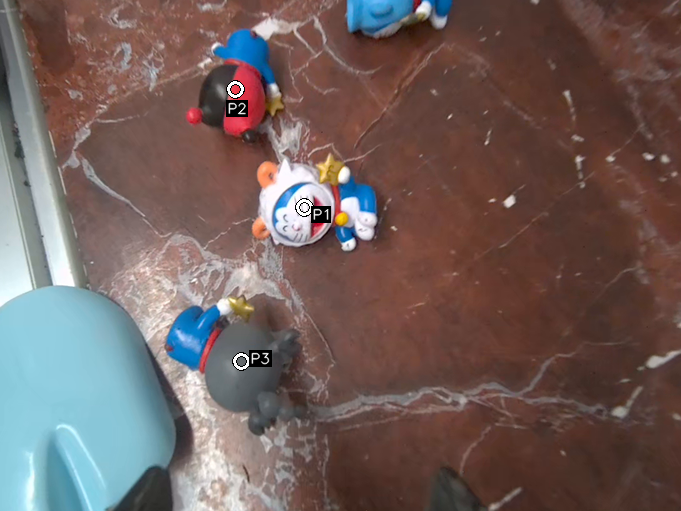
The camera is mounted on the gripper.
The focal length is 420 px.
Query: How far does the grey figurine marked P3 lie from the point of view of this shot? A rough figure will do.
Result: approx. 15 cm
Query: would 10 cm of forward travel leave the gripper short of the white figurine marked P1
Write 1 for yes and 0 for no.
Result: 0
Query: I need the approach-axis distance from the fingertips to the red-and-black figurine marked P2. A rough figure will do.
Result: approx. 12 cm
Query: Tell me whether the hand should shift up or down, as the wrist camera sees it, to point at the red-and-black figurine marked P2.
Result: up
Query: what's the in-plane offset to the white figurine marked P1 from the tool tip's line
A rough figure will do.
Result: right by 1 cm, then up by 3 cm
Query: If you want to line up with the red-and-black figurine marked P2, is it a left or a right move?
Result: left
